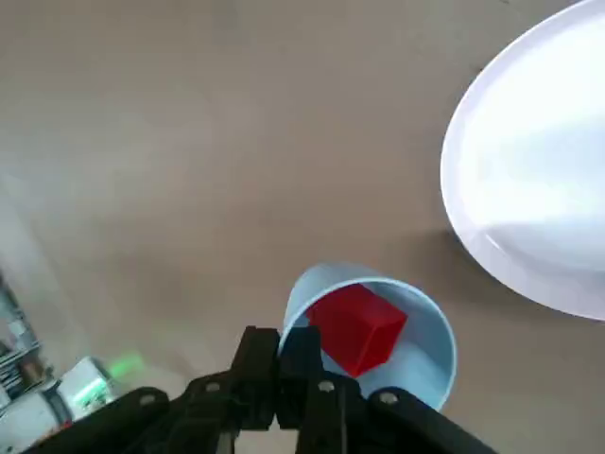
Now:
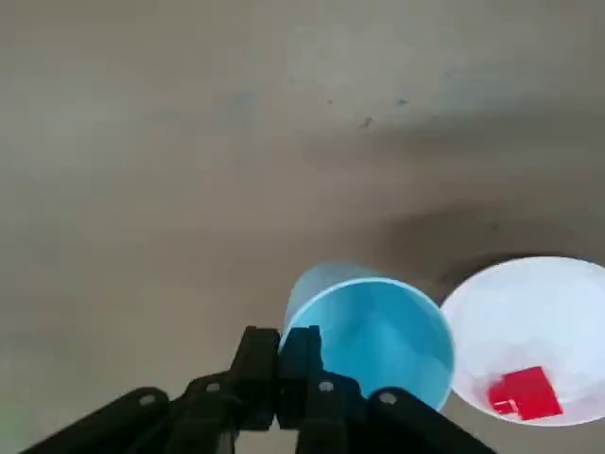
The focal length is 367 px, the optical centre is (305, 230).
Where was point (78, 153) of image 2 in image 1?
[114, 65]
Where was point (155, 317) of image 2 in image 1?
[191, 223]
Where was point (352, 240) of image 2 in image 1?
[334, 79]
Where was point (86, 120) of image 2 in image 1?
[111, 28]
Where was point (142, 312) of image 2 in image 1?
[182, 219]
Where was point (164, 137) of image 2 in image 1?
[160, 19]
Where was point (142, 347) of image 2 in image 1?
[189, 257]
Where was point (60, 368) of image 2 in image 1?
[145, 286]
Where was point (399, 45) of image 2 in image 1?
out of view
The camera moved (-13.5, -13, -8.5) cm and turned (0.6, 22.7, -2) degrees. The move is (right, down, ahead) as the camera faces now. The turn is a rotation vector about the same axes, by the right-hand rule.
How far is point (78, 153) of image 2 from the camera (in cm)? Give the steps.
Same point in image 1: (114, 65)
Lens distortion: small
Corrected for the turn = (114, 65) rotated by (-0.6, -22.7, 2) degrees = (-123, -4)
Shift in x = -123 - 78 = -201 px
Pixels from centre = -123 - 305 = -428 px
Depth = (focal length * move right - pixels from centre * move ahead) / shift = (367 * (-13.5) - (-428) * (-8.5)) / (-201) = (-4954.5 - 3638) / (-201) = -8592.5 / (-201) = 42.7 cm
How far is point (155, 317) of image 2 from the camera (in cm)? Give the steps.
Same point in image 1: (191, 223)
Lens distortion: small
Corrected for the turn = (191, 223) rotated by (-0.6, -22.7, 2) degrees = (-2, 218)
Shift in x = -2 - 155 = -157 px
Pixels from centre = -2 - 305 = -307 px
Depth = (focal length * move right - pixels from centre * move ahead) / shift = (367 * (-13.5) - (-307) * (-8.5)) / (-157) = (-4954.5 - 2609.5) / (-157) = -7564 / (-157) = 48.2 cm
